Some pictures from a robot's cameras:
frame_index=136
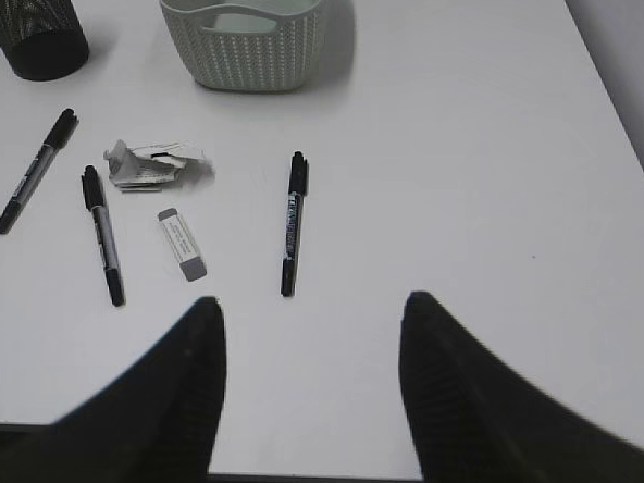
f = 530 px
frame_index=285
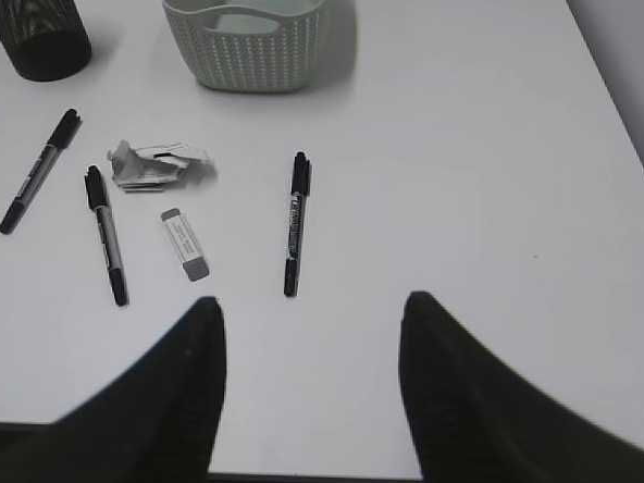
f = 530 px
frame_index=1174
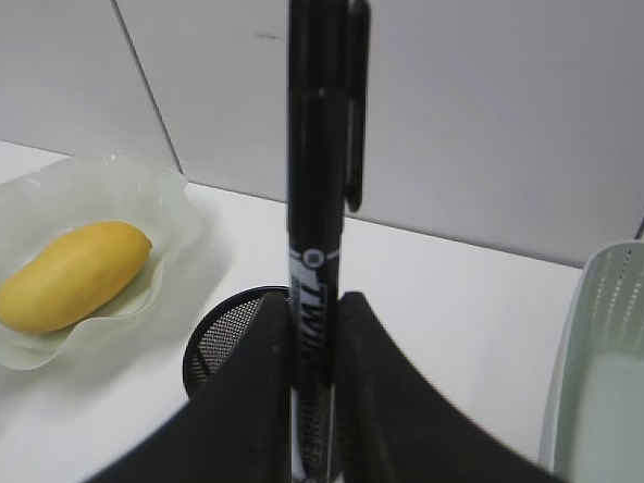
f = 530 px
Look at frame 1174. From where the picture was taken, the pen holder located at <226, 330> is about 29.9 cm away.
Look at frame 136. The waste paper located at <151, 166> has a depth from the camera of 44.1 cm.
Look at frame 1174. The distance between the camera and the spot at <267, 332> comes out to 9.9 cm.
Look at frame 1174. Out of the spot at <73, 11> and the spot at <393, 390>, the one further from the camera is the spot at <73, 11>.
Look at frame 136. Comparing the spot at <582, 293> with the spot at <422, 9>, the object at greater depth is the spot at <422, 9>.
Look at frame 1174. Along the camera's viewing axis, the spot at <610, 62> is 28.8 cm out.
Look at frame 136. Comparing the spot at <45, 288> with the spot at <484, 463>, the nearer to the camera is the spot at <484, 463>.
